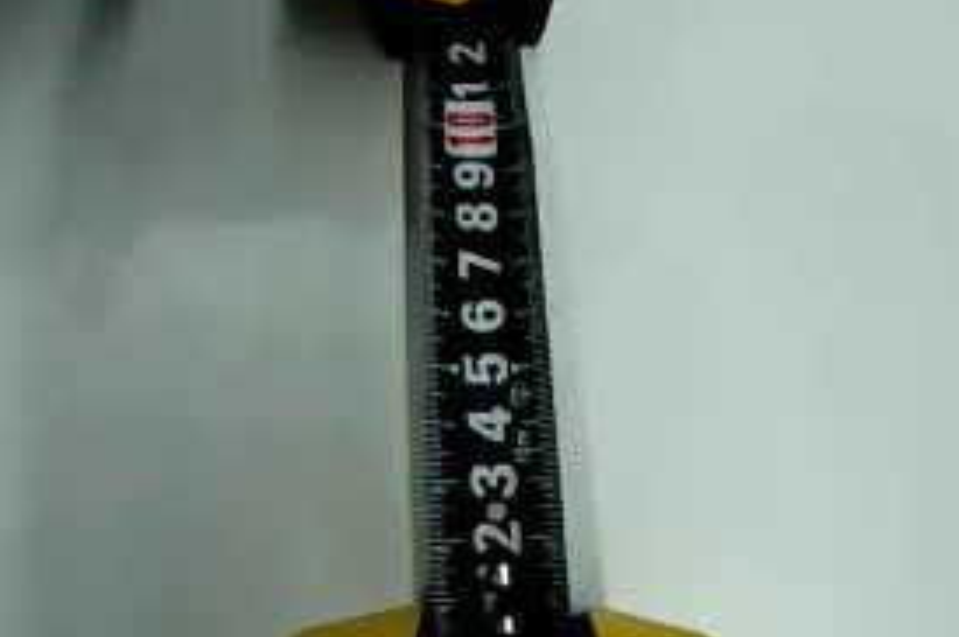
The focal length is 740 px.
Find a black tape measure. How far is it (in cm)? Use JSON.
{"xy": [502, 610], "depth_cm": 10.6}
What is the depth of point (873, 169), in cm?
15.4
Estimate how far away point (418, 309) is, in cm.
12.9
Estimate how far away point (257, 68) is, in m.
0.17
